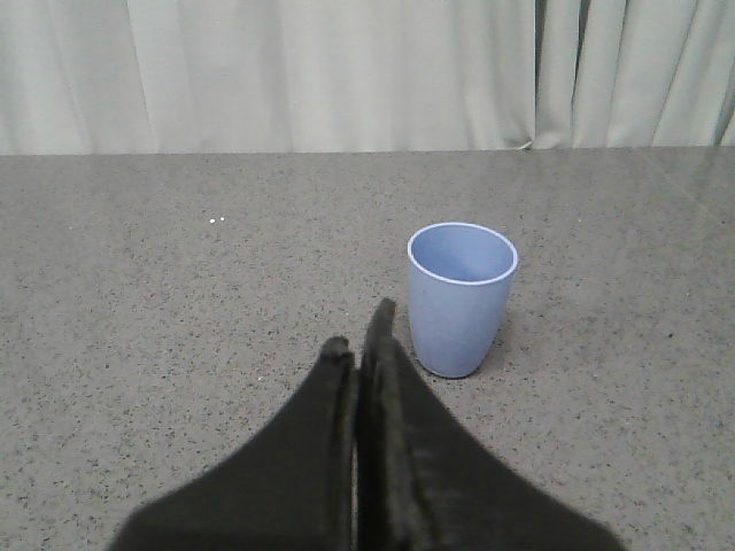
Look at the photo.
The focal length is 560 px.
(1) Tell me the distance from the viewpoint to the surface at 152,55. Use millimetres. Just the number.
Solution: 697
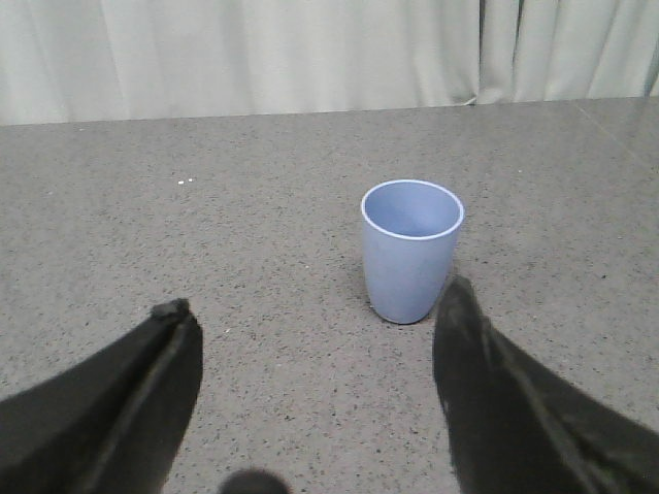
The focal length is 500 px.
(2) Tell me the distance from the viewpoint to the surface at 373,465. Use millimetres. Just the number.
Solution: 344
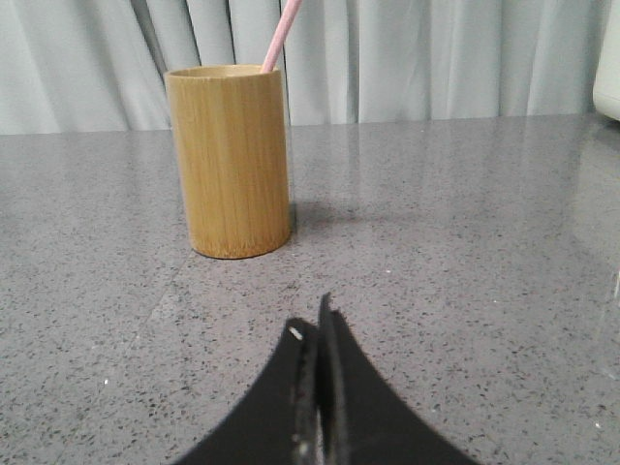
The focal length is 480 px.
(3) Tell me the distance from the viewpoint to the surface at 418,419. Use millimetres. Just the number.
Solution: 72
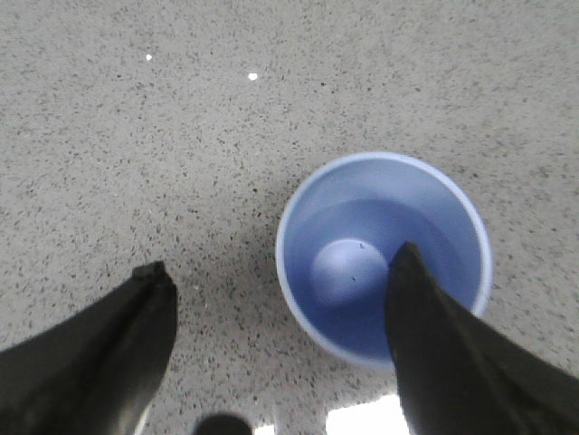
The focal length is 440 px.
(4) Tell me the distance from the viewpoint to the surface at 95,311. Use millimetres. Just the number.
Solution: 84
